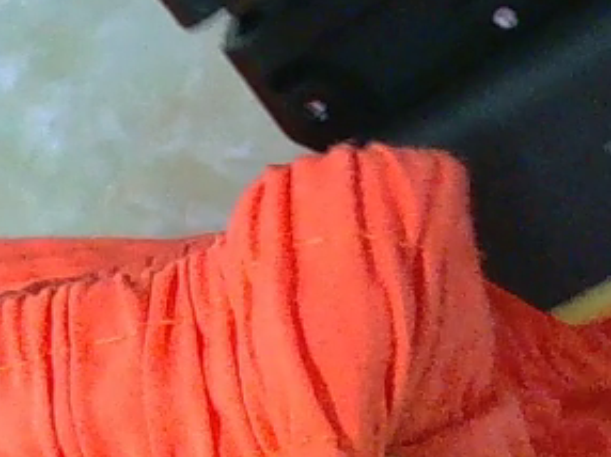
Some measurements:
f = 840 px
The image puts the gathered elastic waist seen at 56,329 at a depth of 110 mm.
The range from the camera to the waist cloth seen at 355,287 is 84 mm.
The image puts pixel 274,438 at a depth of 88 mm.
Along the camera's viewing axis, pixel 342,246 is 86 mm out.
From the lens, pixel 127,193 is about 224 mm away.
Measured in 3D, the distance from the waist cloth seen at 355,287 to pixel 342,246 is 5 mm.
